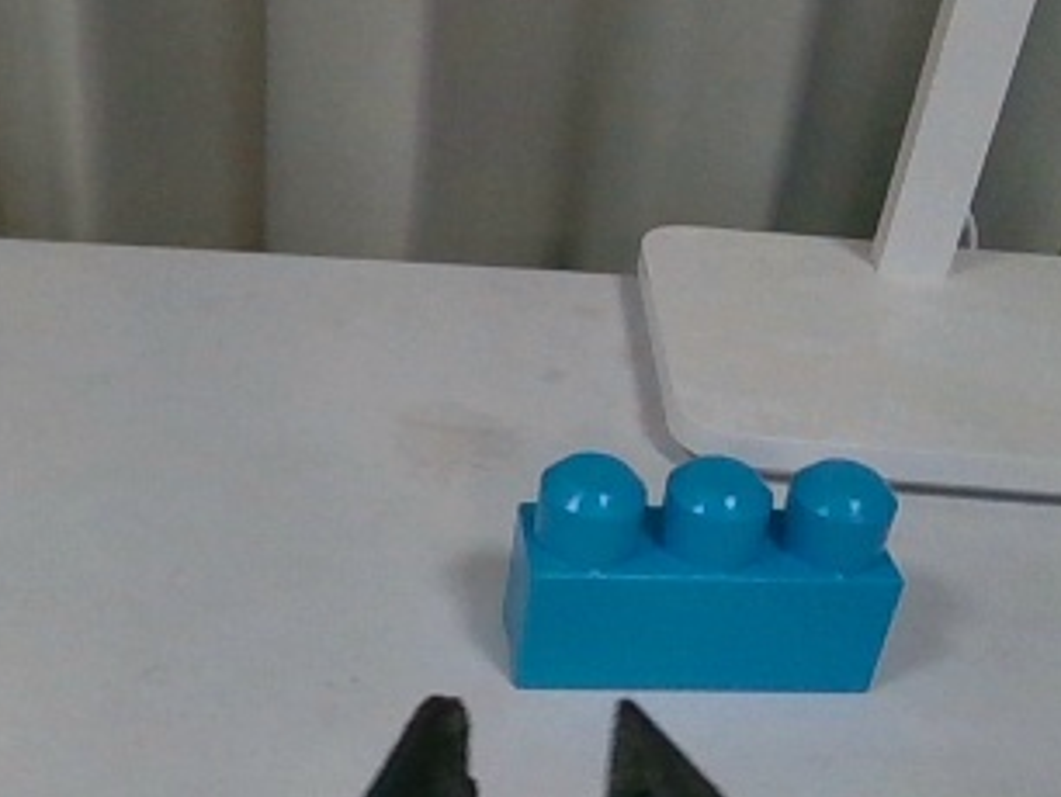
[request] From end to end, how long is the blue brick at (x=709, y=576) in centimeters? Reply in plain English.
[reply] Along its longest axis, the blue brick at (x=709, y=576) measures 10.0 cm.
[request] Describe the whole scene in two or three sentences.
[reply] A blue toy brick with three rounded studs sits on a white surface, with the dark tips of a gripper at the bottom edge. Behind it on the right is a flat white base with an upright post. Greyish folded curtains hang in the background.
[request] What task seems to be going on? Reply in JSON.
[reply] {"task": "the gripper appears to be approaching a blue toy brick, probably to pick it up"}
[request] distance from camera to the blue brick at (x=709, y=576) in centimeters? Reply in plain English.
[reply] The blue brick at (x=709, y=576) has a depth from the camera of 35.0 cm.
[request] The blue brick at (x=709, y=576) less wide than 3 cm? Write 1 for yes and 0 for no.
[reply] 0
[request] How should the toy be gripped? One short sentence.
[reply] Close the jaws on the brick's two long, flat sides, below the rounded studs.
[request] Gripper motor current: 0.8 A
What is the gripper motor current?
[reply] 0.8 A
